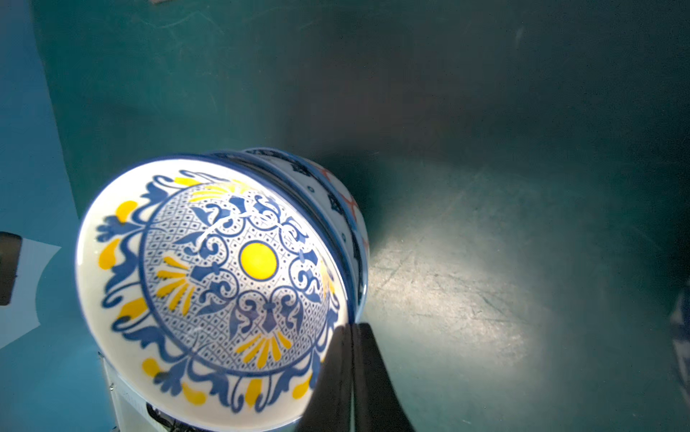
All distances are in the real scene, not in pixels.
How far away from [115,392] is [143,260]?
635mm

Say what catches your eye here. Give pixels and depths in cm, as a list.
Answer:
- blue-and-yellow bowl (216, 285): 14.5 cm

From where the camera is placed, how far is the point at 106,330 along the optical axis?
0.11 m

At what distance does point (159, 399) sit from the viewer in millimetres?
115

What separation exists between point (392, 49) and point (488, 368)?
0.20 metres

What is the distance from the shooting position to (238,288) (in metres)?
0.15

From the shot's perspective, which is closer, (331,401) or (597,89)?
(331,401)

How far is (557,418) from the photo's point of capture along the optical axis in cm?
14.8

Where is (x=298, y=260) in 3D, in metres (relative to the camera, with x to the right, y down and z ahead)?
(-0.028, 0.030, 0.147)

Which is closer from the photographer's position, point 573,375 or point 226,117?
point 573,375

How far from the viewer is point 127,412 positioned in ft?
1.62

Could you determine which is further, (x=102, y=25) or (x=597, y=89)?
(x=102, y=25)

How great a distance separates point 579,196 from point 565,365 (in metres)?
0.09

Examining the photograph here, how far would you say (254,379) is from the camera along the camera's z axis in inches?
4.96

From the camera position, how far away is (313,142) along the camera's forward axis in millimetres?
177

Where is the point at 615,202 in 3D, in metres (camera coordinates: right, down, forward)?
(0.130, -0.002, 0.116)

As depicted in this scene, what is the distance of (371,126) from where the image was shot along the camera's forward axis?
157 millimetres

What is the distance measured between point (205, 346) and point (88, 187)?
0.39m
